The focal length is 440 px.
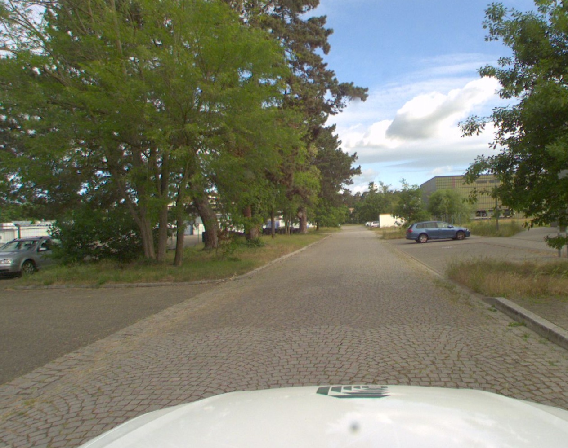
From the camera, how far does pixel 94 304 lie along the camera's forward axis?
34.8ft

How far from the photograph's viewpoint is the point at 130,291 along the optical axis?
12.9 metres

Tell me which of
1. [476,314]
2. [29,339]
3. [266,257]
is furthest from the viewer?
[266,257]

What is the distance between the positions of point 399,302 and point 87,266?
39.7 feet

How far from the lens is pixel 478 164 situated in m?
9.72

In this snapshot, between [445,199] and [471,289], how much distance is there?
68.7 metres

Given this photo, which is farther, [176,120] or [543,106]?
[176,120]

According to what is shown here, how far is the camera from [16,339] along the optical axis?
7405 millimetres

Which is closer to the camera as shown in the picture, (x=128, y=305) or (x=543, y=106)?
(x=543, y=106)

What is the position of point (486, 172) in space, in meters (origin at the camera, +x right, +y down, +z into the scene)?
(4.67, -1.16, 9.40)

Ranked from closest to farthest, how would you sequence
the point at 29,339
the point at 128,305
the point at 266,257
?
the point at 29,339 < the point at 128,305 < the point at 266,257

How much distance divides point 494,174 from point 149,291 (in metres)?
9.47

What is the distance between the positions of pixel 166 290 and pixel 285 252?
41.0 ft

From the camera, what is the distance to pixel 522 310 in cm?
617

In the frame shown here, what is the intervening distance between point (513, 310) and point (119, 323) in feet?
21.9

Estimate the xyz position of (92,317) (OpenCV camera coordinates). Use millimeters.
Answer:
(-3473, 1730, 8791)

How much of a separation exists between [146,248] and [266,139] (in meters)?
6.53

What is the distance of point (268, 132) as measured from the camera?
526 inches

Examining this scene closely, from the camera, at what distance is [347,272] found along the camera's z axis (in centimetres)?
1365

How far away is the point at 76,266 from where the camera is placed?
16.5 m

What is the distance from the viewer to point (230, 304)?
9.29 m

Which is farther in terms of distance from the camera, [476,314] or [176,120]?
[176,120]

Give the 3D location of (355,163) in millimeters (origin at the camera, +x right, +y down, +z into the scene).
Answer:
(8873, -7191, 51229)
